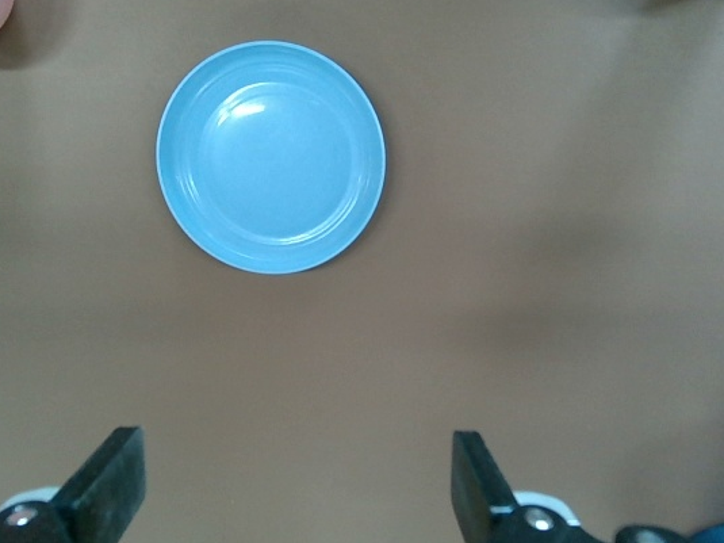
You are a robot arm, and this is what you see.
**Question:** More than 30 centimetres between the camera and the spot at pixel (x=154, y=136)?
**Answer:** yep

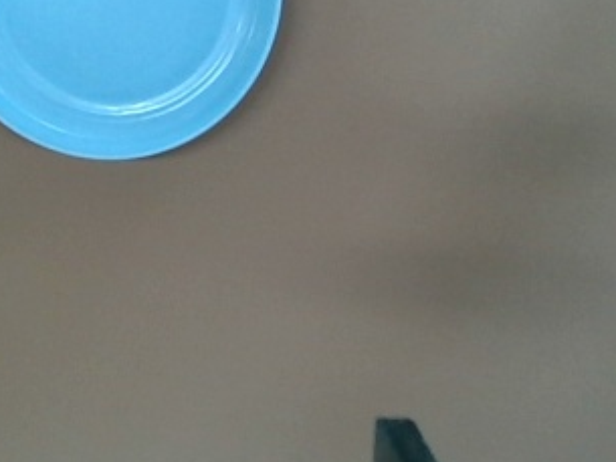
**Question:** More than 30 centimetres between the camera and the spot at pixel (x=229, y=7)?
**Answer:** yep

